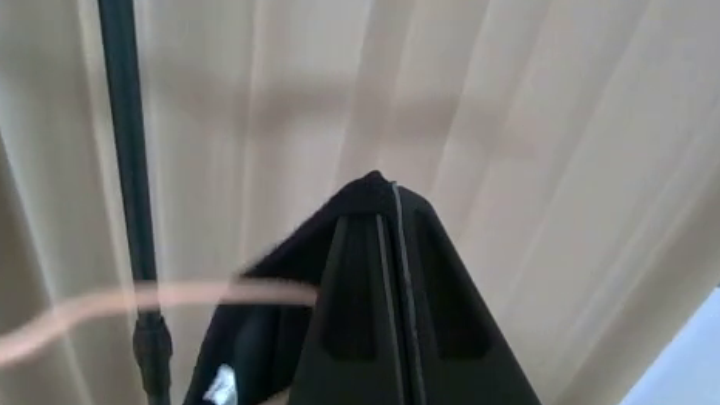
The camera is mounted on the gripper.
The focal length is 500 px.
Along the camera's viewing axis, the point at (657, 93) is six hundred eighty-seven millimetres out.
Measured from the camera, the point at (342, 44) is five hundred twenty-eight millimetres away.
The camera is separated from the point at (631, 119) by seven hundred eleven millimetres.
Of the two, the point at (283, 95) and the point at (702, 39), the farther is the point at (702, 39).
Relative to the camera, the point at (479, 78) sits at a depth of six hundred nine millimetres.
The depth at the point at (421, 169) is six hundred sixty-nine millimetres.
